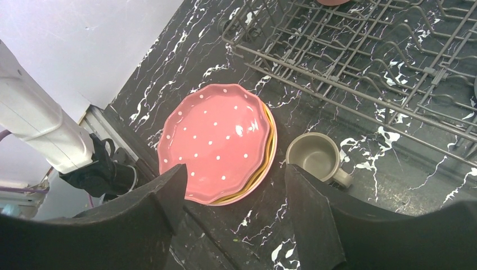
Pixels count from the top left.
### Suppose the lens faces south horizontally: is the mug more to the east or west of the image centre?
West.

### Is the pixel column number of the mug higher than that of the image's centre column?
Yes.

